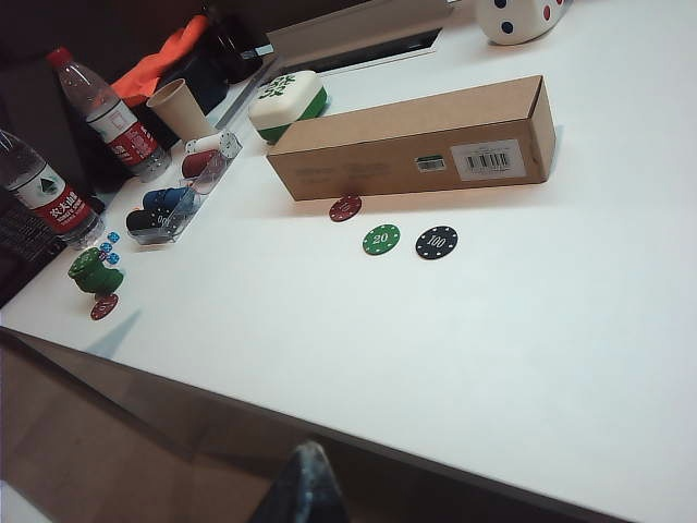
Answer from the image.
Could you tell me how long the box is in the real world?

11.6 inches

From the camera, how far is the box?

17.9 inches

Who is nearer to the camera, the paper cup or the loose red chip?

the loose red chip

